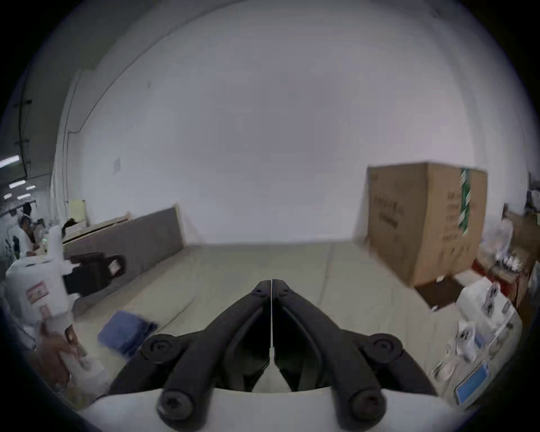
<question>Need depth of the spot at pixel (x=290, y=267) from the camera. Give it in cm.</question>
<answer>79.5 cm</answer>
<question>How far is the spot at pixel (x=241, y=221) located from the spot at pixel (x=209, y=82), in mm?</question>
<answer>1194 mm</answer>
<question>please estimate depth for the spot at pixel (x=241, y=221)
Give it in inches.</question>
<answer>46.6 in</answer>
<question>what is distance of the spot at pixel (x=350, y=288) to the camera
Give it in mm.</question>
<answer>557 mm</answer>
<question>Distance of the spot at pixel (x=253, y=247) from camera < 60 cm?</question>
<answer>no</answer>
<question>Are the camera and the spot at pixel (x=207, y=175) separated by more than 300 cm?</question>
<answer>no</answer>
